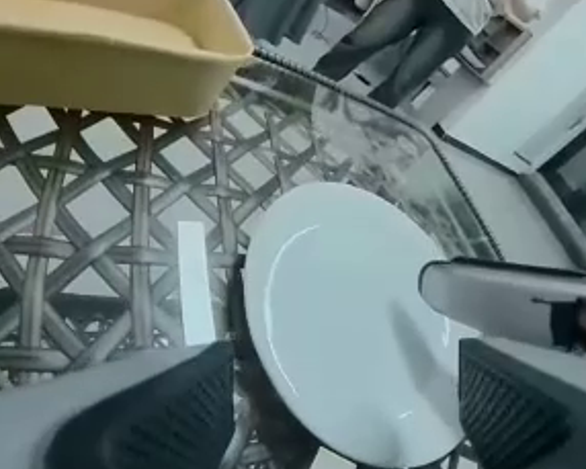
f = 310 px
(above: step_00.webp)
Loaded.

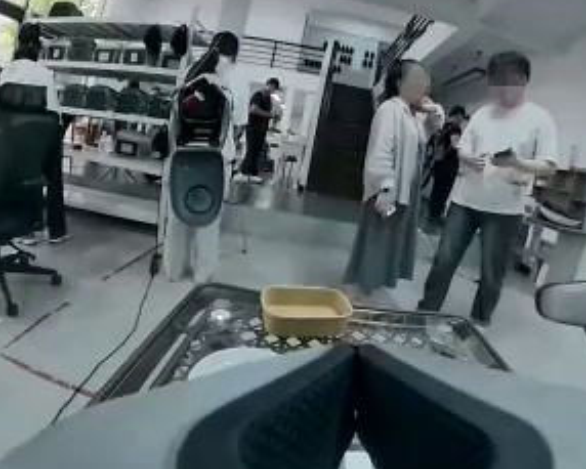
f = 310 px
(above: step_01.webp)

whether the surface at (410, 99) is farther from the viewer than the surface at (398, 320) yes
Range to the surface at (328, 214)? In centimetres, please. 347
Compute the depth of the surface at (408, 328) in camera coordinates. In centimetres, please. 62
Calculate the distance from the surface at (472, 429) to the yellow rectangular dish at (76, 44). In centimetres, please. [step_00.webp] 19
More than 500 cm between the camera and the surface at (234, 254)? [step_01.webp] no
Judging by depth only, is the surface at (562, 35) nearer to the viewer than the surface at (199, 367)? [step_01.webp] no
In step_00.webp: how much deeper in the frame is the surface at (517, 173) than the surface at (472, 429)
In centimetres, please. 364
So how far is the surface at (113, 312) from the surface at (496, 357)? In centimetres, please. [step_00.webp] 13
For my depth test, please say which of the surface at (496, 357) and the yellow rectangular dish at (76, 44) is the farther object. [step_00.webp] yellow rectangular dish at (76, 44)
